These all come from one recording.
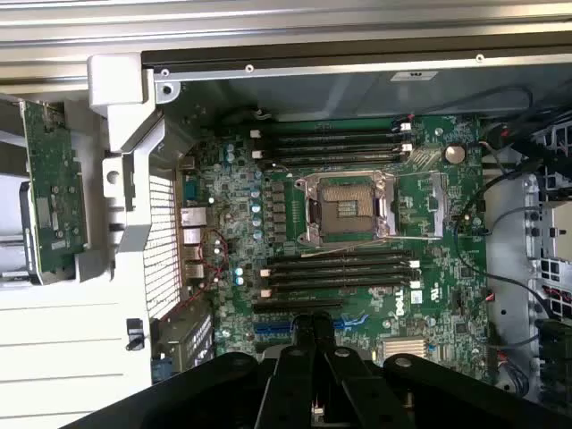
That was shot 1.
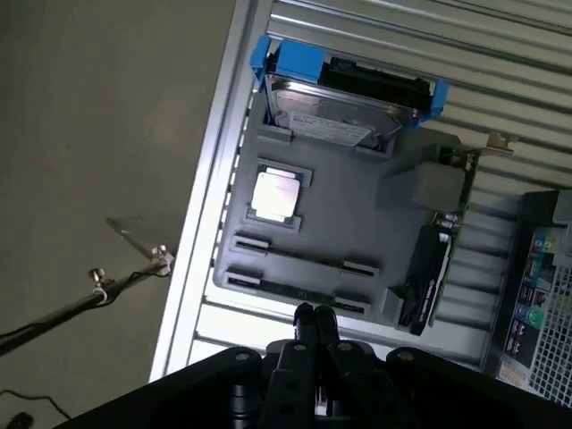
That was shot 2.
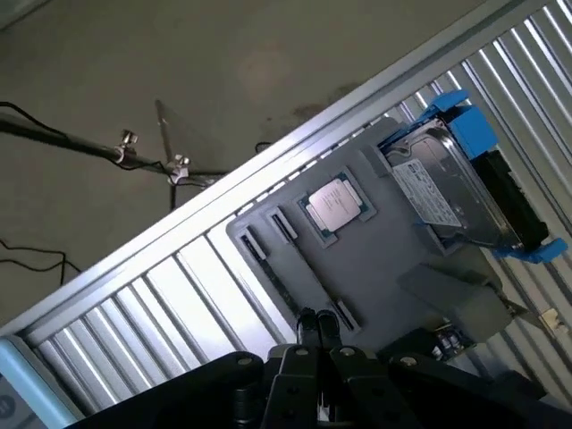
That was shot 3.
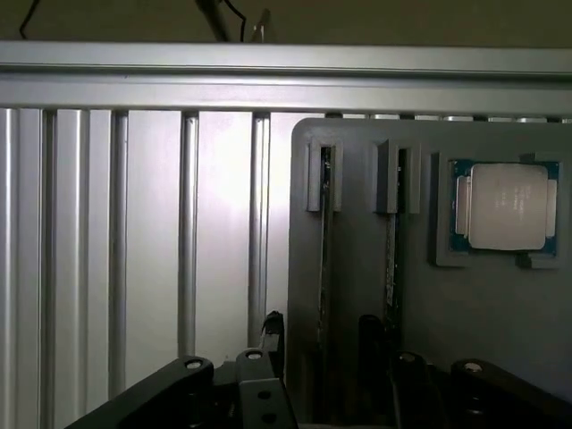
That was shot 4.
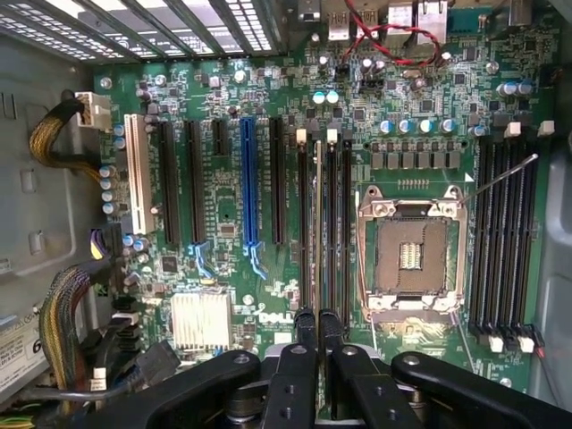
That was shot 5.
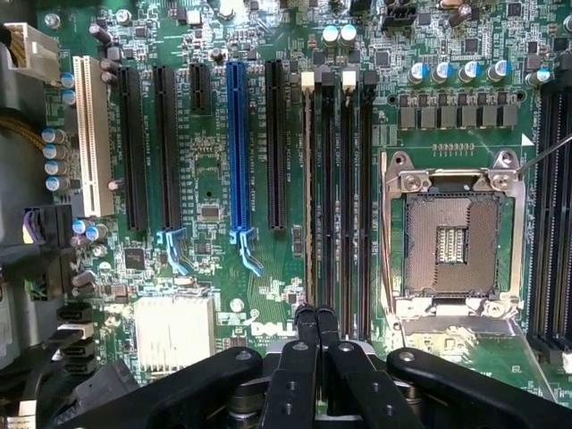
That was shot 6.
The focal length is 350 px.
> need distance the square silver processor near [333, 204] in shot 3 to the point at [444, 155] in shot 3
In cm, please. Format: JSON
{"result_cm": 13.5}
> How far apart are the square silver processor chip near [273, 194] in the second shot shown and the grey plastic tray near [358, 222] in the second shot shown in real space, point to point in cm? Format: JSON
{"result_cm": 9.1}
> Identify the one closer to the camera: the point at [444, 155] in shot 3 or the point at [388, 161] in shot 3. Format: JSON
{"result": "point at [444, 155] in shot 3"}
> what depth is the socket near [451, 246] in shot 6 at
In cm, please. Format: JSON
{"result_cm": 19.3}
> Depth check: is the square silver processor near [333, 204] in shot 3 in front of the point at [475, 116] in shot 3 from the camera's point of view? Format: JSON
{"result": false}
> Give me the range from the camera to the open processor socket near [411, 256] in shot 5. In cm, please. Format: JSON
{"result_cm": 25.5}
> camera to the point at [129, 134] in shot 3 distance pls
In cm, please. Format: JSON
{"result_cm": 54.1}
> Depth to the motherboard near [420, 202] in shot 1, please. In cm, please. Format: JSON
{"result_cm": 35.9}
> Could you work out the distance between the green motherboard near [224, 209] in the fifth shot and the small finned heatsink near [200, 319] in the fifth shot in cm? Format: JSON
{"result_cm": 8.6}
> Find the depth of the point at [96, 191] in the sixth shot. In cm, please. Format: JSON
{"result_cm": 19.2}
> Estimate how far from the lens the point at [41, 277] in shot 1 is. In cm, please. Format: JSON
{"result_cm": 30.1}
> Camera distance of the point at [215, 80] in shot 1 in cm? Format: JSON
{"result_cm": 21.6}
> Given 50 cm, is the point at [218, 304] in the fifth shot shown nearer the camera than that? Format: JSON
{"result": true}
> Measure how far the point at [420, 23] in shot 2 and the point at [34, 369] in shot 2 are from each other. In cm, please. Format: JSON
{"result_cm": 157.3}
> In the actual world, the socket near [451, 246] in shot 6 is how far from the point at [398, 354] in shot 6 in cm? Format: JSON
{"result_cm": 10.8}
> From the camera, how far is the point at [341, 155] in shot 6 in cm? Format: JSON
{"result_cm": 19.1}
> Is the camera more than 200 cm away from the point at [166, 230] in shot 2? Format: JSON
{"result": false}
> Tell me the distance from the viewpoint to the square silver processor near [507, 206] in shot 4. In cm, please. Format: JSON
{"result_cm": 16.9}
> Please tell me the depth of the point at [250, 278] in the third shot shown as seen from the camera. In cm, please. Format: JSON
{"result_cm": 36.4}
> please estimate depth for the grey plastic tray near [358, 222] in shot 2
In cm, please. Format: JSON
{"result_cm": 35.6}
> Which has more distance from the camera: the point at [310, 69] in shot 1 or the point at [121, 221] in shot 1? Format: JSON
{"result": "point at [121, 221] in shot 1"}
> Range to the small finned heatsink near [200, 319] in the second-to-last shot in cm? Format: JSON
{"result_cm": 26.8}
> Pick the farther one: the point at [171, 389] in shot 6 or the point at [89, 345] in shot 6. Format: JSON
{"result": "point at [89, 345] in shot 6"}
